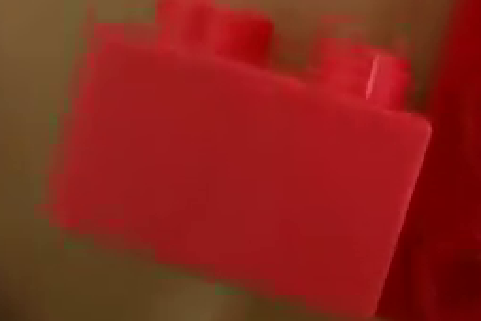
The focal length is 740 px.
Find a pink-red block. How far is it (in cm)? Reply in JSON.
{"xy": [246, 172], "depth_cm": 6.5}
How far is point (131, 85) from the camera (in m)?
0.065
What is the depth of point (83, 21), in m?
0.097
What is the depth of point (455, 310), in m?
0.079
